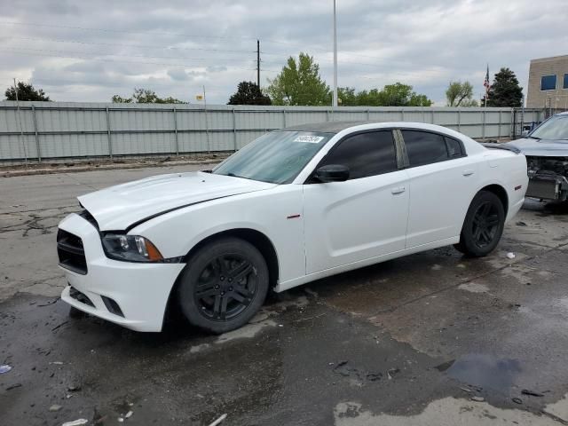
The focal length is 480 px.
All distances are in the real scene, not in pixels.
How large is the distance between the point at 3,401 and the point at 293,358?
5.99 feet

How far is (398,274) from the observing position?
5121mm

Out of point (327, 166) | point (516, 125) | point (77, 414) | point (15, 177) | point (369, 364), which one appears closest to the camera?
point (77, 414)

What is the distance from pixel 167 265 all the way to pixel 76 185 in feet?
38.6

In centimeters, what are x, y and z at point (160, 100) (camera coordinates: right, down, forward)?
(-1891, -1715, 7262)

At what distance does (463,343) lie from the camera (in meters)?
3.55

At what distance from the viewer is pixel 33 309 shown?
14.1 ft

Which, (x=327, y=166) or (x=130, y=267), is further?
(x=327, y=166)

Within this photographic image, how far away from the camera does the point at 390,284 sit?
4.81m

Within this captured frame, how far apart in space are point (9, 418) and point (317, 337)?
6.77 ft

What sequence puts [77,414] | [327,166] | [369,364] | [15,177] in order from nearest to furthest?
[77,414], [369,364], [327,166], [15,177]

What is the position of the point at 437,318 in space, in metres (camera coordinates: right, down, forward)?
(1.29, 0.88, 4.00)

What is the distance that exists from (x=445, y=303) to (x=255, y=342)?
6.01 feet

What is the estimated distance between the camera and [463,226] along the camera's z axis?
5.34m

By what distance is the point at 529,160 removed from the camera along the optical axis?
27.0ft

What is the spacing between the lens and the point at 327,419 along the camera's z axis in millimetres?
2662

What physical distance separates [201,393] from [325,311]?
1.51 m

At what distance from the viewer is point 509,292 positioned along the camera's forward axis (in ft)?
15.0

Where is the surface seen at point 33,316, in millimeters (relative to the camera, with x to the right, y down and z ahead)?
(-2182, 900, 4137)

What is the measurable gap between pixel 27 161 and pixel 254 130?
35.5 feet

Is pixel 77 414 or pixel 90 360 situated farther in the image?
pixel 90 360

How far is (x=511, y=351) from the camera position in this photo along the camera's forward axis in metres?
3.41

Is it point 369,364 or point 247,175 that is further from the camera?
point 247,175
